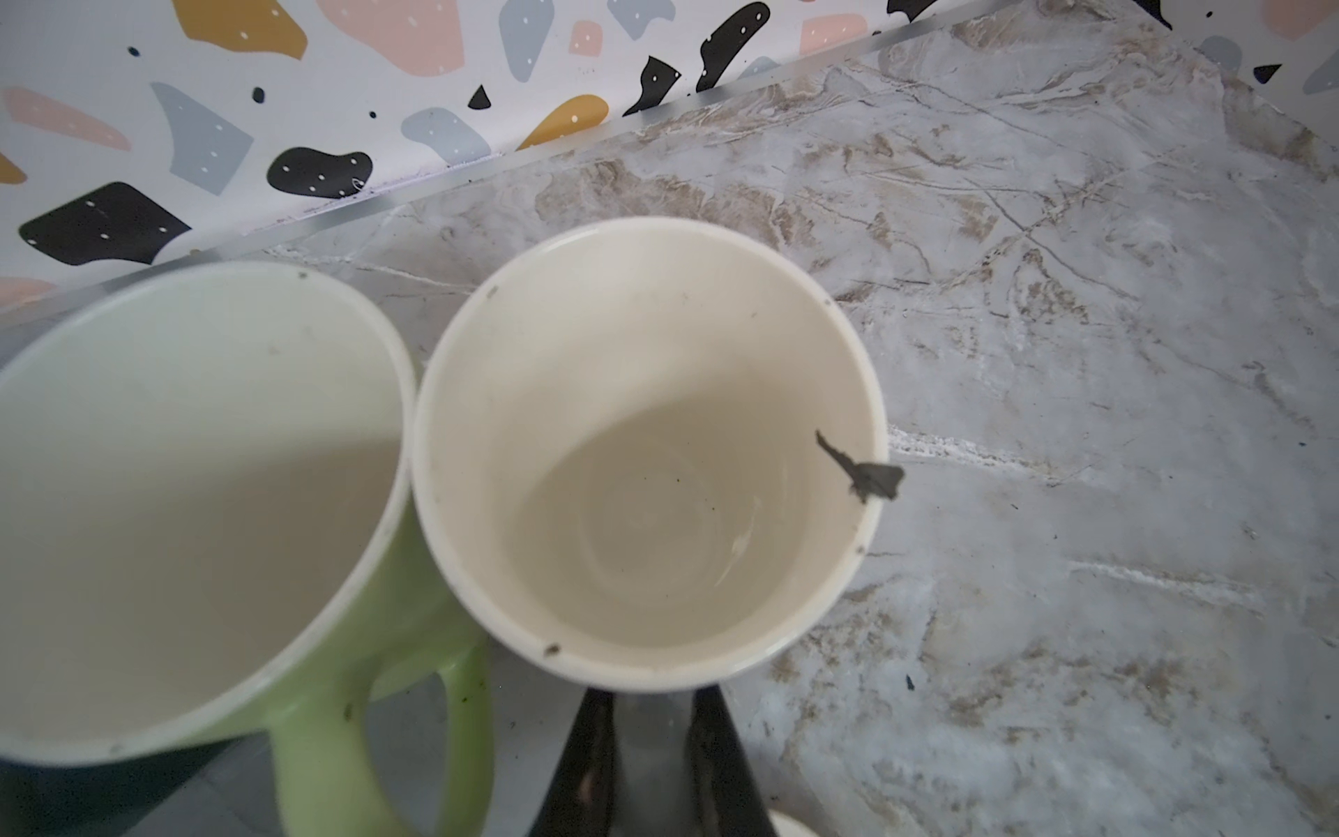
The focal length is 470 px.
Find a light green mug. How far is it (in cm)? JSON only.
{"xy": [202, 460], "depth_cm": 10.9}
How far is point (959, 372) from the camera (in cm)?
20.8
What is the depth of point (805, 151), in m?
0.261
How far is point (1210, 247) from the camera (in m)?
0.236
